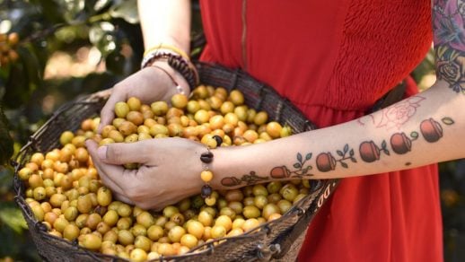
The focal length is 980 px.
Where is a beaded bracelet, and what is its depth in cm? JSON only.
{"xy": [207, 171], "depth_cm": 90.8}
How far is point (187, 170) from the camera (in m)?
0.908
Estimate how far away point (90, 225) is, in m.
0.931
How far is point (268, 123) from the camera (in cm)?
104.9
